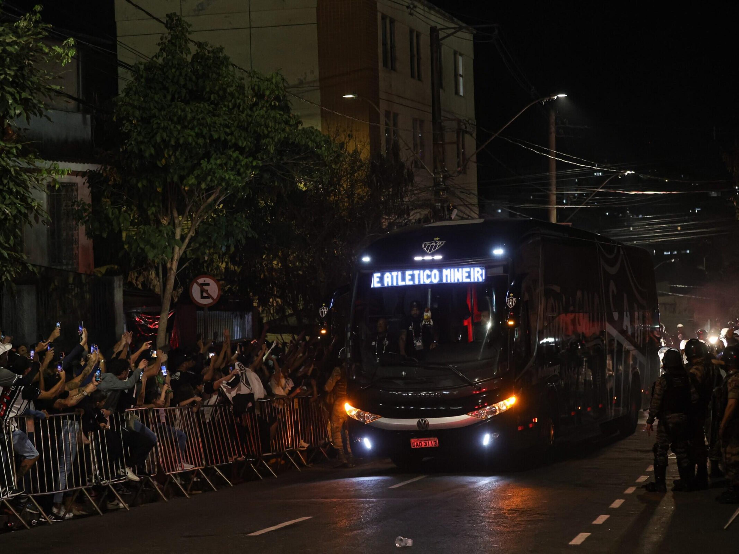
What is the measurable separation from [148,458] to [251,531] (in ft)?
12.3

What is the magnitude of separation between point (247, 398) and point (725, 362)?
689 cm

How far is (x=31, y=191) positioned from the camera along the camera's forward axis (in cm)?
2609

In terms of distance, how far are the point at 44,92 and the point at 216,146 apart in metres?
6.50

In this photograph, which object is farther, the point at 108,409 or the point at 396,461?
the point at 396,461

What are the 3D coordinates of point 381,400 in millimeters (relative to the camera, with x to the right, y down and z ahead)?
(179, 1822, 15681)

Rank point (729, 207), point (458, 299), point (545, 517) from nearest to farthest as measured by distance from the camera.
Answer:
point (545, 517) → point (458, 299) → point (729, 207)

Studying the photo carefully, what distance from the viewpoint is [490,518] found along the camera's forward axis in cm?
1098

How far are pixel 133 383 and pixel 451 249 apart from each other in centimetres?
525

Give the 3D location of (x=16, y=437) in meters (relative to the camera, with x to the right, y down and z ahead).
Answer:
(-4.02, 1.82, 11.98)

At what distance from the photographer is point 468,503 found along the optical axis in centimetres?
1214

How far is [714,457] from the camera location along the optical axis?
14028 mm

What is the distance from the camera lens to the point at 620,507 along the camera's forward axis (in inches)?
463

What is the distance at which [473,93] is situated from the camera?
165ft

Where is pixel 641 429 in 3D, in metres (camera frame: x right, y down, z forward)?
(6.12, 3.43, 24.06)

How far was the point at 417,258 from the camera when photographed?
1618 cm

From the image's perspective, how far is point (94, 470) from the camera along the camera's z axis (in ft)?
42.6

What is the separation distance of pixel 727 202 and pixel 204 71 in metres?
46.4

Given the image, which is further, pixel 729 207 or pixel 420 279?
pixel 729 207

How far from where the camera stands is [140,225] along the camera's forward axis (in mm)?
24052

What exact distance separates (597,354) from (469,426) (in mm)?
5128

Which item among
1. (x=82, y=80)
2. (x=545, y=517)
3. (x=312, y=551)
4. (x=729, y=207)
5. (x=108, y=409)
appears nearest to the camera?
(x=312, y=551)
